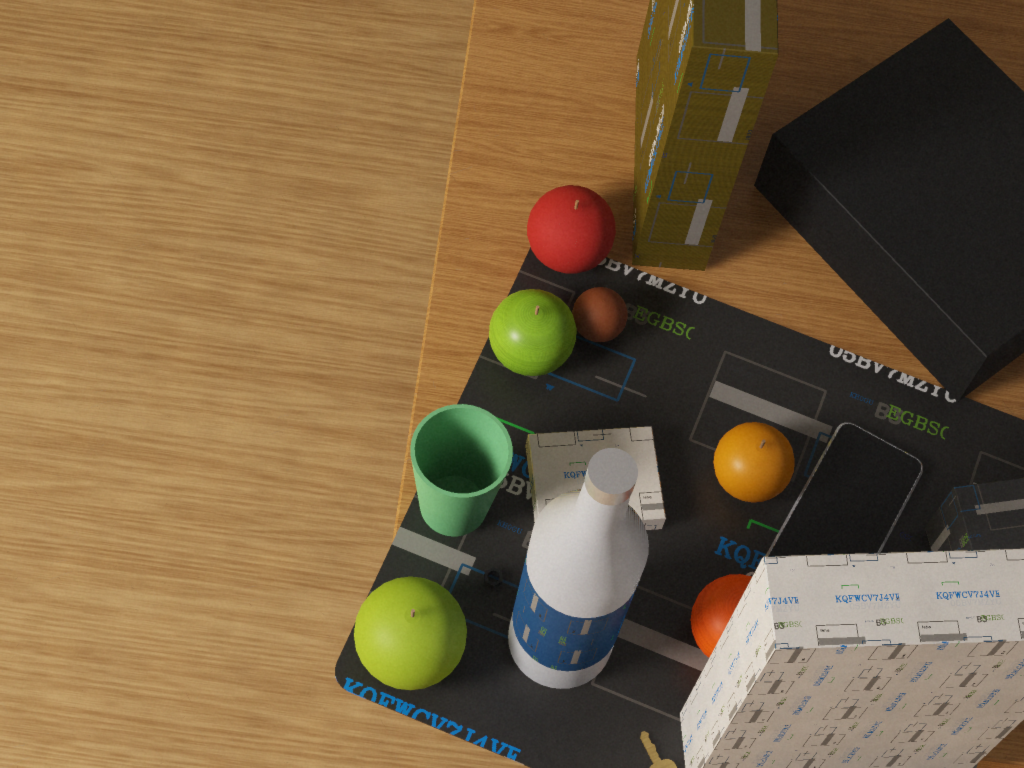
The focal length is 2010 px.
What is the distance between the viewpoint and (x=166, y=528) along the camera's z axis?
91.43 inches

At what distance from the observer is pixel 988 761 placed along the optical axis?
1446 millimetres

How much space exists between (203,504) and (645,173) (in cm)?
95.8

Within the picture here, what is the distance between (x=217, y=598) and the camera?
229.0 cm

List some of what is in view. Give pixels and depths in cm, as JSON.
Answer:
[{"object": "ball", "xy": [600, 314], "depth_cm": 153.2}, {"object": "bottle", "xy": [579, 576], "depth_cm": 126.2}]

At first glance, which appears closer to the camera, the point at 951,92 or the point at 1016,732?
the point at 1016,732

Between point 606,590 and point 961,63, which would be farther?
point 961,63

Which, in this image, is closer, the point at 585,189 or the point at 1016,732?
the point at 1016,732

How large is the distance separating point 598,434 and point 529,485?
0.212 feet

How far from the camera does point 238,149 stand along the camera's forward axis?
2.558m

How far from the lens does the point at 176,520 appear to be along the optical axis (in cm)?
232.8

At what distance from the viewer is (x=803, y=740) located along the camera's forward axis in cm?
131.4

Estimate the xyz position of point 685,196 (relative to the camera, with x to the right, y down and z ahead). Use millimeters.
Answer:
(130, -141, 1506)

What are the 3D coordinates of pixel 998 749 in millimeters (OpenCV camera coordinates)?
(351, 264, 1449)

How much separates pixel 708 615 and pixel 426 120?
4.298 feet

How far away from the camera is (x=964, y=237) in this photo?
154.5 centimetres

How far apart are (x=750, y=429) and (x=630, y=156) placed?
0.934 feet

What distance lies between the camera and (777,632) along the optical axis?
114.2 cm
